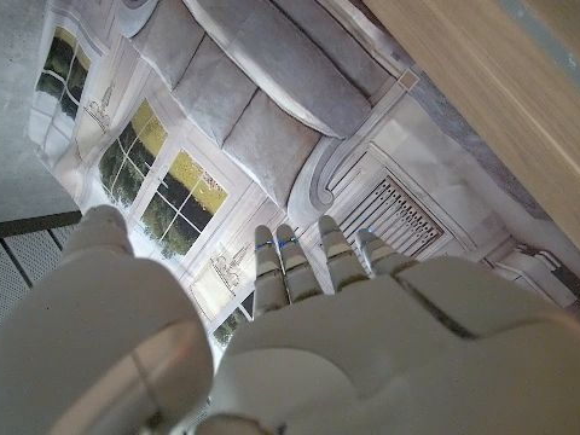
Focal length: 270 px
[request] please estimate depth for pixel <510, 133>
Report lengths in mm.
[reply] roughly 372 mm
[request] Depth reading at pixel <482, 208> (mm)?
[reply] roughly 514 mm
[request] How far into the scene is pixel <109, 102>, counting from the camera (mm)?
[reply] roughly 741 mm
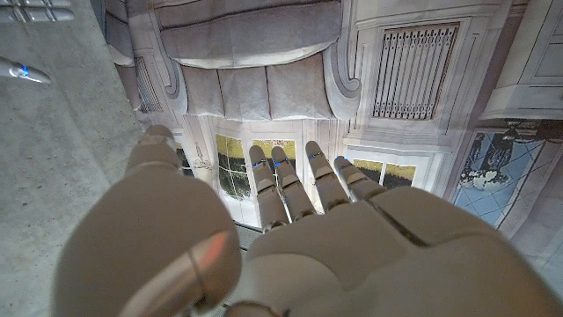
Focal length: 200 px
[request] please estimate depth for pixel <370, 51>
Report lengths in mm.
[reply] roughly 473 mm
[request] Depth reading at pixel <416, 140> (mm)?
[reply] roughly 513 mm
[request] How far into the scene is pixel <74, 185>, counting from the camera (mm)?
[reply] roughly 707 mm
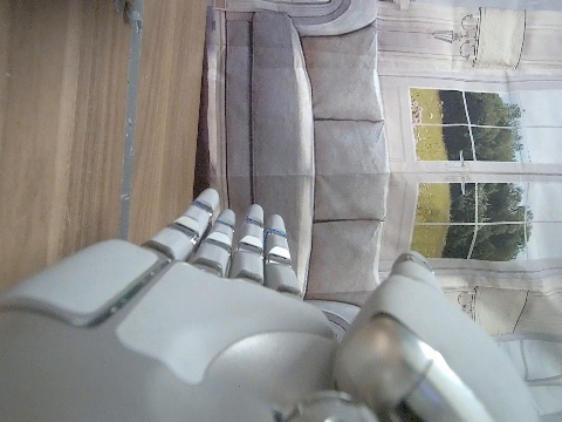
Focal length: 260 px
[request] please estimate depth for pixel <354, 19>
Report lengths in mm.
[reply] roughly 544 mm
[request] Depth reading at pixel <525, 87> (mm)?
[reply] roughly 570 mm
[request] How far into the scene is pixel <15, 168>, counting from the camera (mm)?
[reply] roughly 142 mm
